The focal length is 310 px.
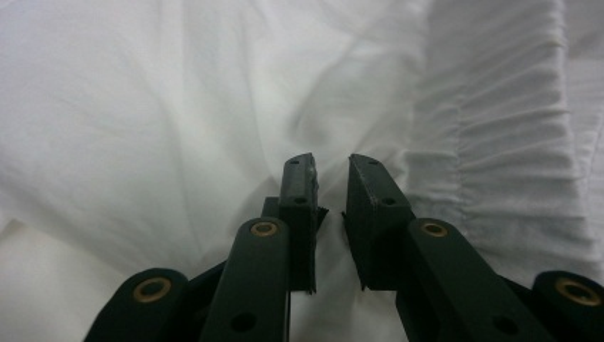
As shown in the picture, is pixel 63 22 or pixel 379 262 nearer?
pixel 379 262

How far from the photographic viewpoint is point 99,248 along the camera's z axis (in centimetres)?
11.4

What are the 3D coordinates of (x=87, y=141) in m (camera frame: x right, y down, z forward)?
(-0.093, -0.013, 0.134)

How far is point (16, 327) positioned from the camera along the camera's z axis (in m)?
0.10

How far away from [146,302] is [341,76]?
15.6 cm

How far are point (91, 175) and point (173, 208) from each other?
3.6 centimetres

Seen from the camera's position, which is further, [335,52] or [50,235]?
[335,52]

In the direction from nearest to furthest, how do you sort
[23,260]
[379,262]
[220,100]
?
[379,262] < [23,260] < [220,100]

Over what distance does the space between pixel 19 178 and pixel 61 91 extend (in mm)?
48

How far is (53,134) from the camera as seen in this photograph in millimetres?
132

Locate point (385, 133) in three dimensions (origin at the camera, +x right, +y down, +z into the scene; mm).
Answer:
(46, -20, 168)

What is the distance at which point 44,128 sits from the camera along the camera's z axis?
13.3cm

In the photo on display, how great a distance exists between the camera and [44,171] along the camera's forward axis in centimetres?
12.3

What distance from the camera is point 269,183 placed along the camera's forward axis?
0.465ft

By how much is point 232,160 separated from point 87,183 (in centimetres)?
6.0

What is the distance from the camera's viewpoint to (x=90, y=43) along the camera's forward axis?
0.537 ft

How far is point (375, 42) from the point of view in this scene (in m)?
0.19
